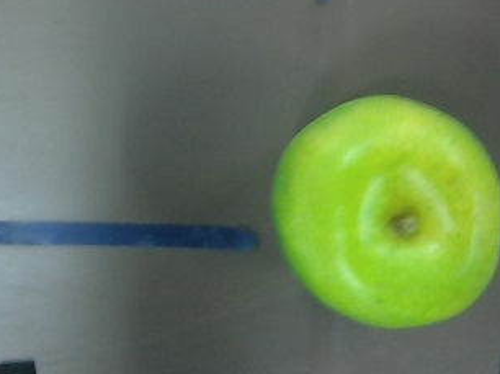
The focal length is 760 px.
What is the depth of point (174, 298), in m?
0.327
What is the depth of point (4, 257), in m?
0.326
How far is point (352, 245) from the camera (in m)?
0.263
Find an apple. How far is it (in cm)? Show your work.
Position in the image: (388, 190)
Edge pixels: (388, 95), (388, 327)
Apparent size = 327 - 95 = 232 px
Real size: about 8.4 cm
Distance = focal length * real size / apparent size = 760 * 8.4 / 232 = 27.5 cm
